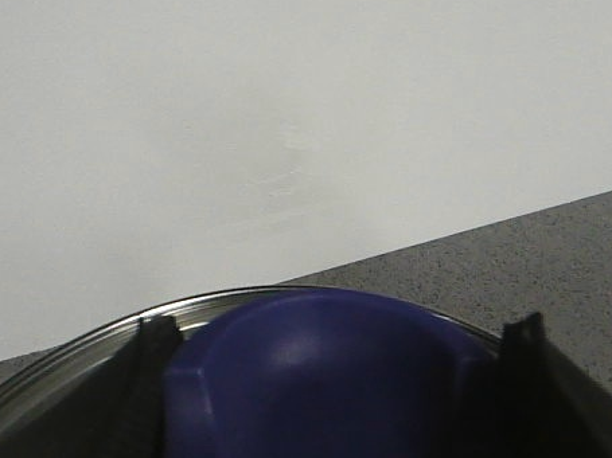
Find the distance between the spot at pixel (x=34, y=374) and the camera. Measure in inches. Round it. 7 in
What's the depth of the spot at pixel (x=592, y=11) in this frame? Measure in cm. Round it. 45 cm
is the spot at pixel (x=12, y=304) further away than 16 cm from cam yep
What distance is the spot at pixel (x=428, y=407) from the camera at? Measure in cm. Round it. 11 cm
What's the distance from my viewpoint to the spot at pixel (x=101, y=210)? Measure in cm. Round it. 37 cm
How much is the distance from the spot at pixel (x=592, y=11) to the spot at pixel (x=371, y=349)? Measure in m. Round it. 0.43 m
